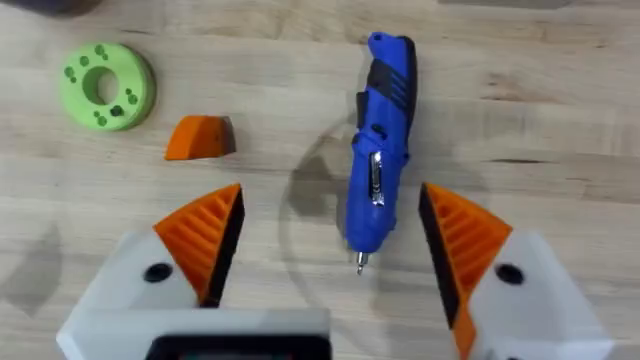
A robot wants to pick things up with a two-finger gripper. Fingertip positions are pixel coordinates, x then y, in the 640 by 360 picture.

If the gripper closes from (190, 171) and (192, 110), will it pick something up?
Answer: Yes

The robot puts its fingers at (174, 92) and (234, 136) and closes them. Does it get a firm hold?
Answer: No

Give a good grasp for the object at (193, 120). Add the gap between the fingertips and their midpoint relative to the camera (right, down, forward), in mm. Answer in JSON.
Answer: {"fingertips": [[184, 172], [201, 111]], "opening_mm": 56, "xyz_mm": [-115, -28, 319]}

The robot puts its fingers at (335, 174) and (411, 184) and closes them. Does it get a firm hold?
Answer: Yes

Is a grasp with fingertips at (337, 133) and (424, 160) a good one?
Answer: Yes

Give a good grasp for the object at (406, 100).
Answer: [[341, 142], [420, 149]]

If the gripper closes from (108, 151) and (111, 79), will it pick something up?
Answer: Yes

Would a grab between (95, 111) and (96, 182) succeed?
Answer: No

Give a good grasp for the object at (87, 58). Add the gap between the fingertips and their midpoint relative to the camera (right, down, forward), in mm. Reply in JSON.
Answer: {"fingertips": [[131, 42], [138, 132]], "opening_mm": 90, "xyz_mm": [-193, -88, 371]}

